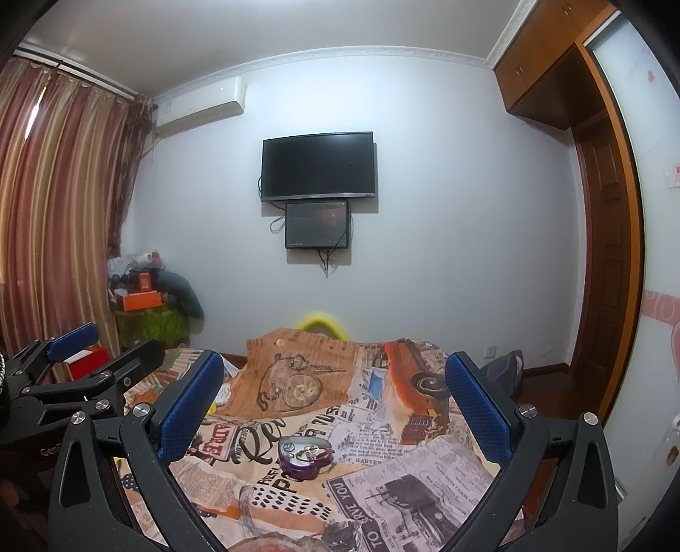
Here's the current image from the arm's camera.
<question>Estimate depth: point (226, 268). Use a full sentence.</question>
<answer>The camera depth at point (226, 268) is 1.76 m.</answer>
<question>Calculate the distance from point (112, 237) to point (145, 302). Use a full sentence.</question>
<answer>The Euclidean distance from point (112, 237) to point (145, 302) measures 0.82 m.</answer>
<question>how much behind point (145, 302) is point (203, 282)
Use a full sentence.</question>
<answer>The depth offset of point (203, 282) relative to point (145, 302) is 0.41 m.</answer>
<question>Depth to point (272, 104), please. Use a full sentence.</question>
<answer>The distance from the camera to point (272, 104) is 1.58 m.</answer>
